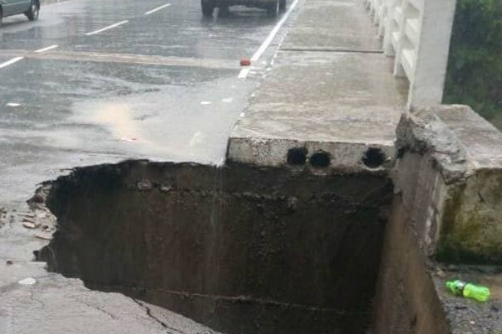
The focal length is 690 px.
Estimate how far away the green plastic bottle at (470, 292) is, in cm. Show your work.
Edges: (444, 284), (490, 296)
Real size ~ 26.9 cm
Size in pixels = sqrt((490 - 444)**2 + (296 - 284)**2) = 48 px
Distance = focal length * real size / size in pixels = 690 * 26.9 / 48 = 386.7 cm
